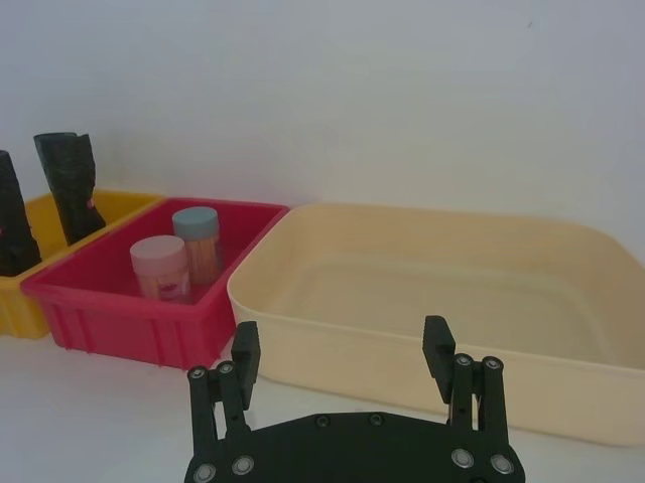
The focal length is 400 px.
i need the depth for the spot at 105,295 12.9 inches
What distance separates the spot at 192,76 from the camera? 19.1 inches
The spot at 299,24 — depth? 16.8 inches
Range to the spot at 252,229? 20.6 inches
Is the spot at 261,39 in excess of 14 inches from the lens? Yes
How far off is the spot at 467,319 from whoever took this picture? 16.2 inches
